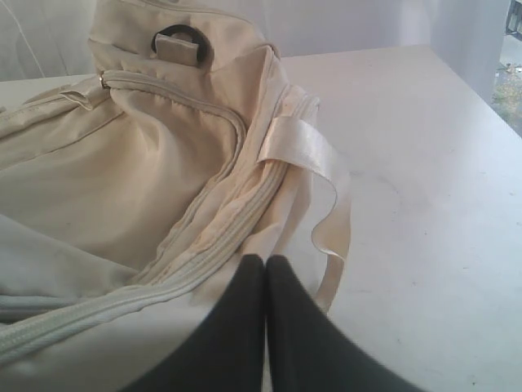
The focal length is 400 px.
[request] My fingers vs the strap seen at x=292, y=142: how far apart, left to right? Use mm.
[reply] 20 mm to the right
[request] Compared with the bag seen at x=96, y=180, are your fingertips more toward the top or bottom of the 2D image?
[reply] Bottom
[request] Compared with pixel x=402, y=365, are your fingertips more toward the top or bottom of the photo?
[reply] Top
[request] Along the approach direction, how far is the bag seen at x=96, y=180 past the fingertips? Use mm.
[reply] 251 mm
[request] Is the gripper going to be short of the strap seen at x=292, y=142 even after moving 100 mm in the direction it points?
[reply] Yes
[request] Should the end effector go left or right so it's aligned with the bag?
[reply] Left
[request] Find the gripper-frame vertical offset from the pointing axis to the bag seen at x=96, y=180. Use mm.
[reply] 58 mm down
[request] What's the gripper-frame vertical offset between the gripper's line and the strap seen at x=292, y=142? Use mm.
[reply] 8 mm up
